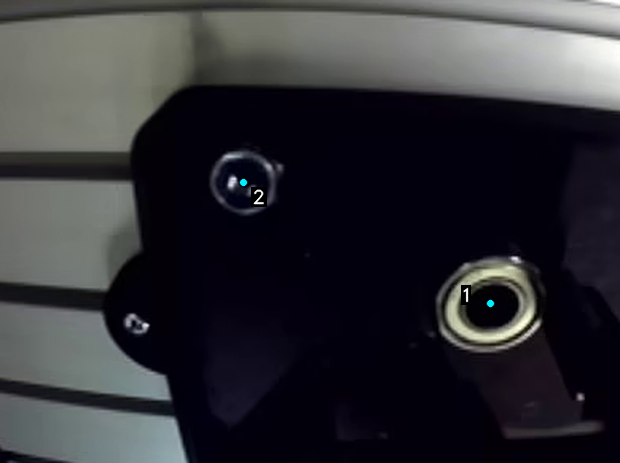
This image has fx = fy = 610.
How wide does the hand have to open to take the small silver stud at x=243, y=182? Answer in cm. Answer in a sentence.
The width of the small silver stud at x=243, y=182 is 1.7 cm.

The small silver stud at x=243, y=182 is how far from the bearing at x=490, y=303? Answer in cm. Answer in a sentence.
The direct distance between the bearing at x=490, y=303 and the small silver stud at x=243, y=182 works out to 7.9 cm.

